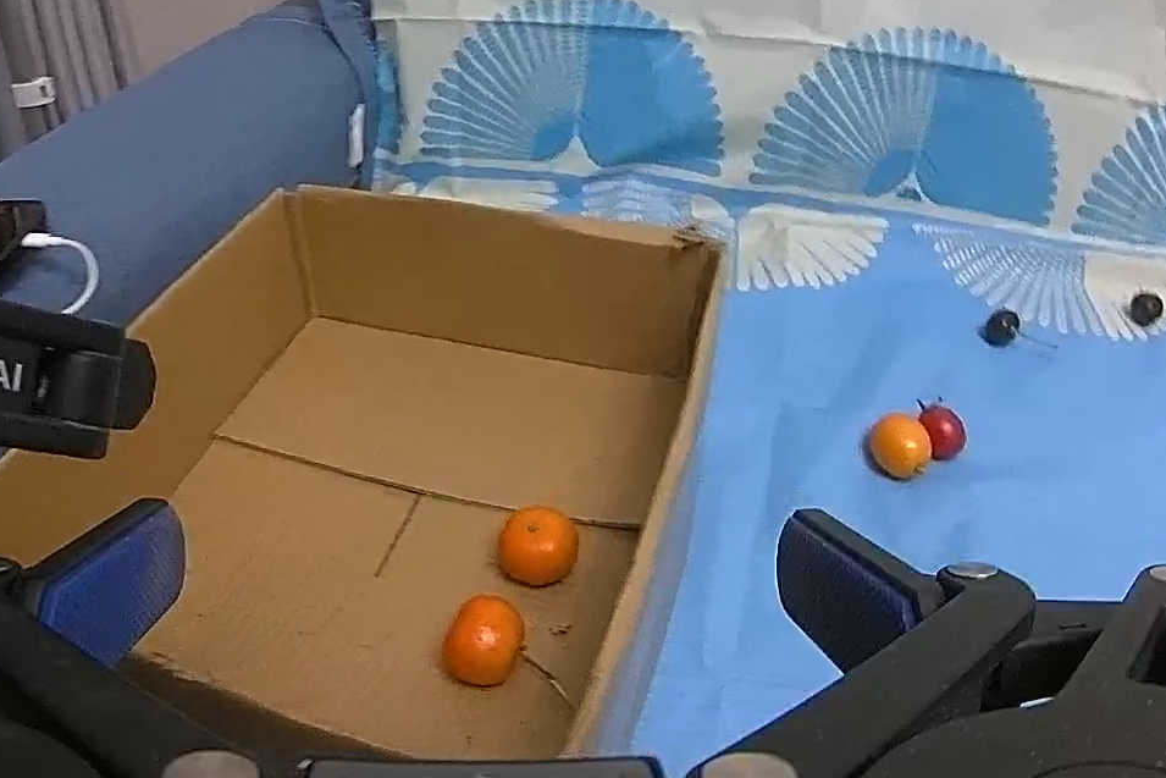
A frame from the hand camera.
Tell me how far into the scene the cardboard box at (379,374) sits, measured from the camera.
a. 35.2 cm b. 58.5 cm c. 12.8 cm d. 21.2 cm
b. 58.5 cm
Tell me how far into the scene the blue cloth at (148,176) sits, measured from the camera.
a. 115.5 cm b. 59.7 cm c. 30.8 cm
b. 59.7 cm
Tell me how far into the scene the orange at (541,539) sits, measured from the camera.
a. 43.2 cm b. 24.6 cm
a. 43.2 cm
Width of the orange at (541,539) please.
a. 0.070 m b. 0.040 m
b. 0.040 m
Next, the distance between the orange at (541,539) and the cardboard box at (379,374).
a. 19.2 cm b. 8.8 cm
a. 19.2 cm
